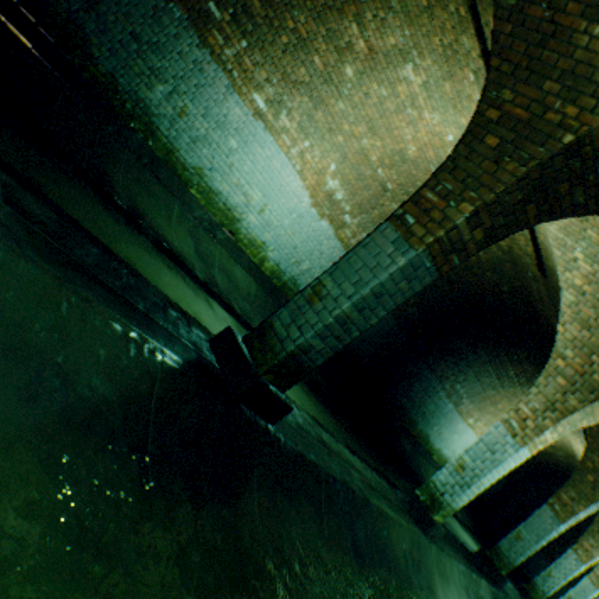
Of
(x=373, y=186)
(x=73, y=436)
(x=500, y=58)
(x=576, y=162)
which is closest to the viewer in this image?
(x=73, y=436)

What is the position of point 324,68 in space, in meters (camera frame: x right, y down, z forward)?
(0.39, -3.68, 8.08)

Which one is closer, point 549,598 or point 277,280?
point 277,280

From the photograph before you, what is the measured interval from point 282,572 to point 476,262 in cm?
951

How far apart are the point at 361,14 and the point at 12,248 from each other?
253 inches

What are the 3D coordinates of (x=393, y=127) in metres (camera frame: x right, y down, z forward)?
(1.63, -3.02, 9.05)

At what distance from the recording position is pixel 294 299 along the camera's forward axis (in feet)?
15.1

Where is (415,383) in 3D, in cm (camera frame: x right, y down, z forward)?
(334, 229, 1642)

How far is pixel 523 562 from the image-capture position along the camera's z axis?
25.4m

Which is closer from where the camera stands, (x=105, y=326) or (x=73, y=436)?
(x=73, y=436)

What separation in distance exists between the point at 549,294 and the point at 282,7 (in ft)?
24.3

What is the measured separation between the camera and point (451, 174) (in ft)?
14.4

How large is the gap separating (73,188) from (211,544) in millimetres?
4140

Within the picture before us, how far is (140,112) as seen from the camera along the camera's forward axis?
7.53 m

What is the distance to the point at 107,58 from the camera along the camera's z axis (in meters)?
6.83

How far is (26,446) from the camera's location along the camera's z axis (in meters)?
2.35

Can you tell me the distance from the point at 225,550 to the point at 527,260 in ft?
27.8

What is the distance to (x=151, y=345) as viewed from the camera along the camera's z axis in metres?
3.42

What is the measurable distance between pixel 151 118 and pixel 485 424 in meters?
17.0

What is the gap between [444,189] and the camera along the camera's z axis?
4373mm

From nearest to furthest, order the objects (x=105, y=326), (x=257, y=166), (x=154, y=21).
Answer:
(x=105, y=326), (x=154, y=21), (x=257, y=166)

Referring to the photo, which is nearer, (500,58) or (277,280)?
(500,58)

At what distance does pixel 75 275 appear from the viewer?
9.98 feet
